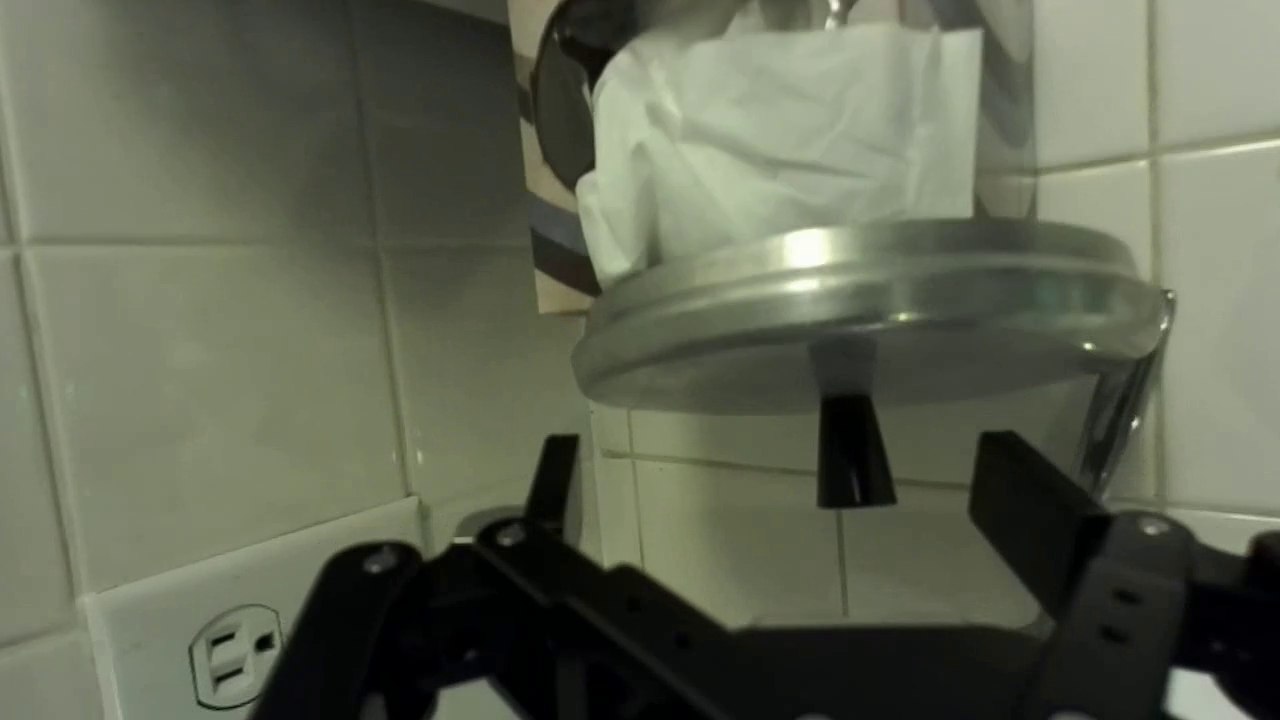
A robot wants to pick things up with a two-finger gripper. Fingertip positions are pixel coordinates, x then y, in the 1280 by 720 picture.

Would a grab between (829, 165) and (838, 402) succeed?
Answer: Yes

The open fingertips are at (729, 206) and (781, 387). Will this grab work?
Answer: Yes

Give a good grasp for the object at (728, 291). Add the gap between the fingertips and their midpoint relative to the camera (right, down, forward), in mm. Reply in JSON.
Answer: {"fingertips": [[728, 186], [769, 408]], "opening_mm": 44, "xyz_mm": [21, -13, 144]}

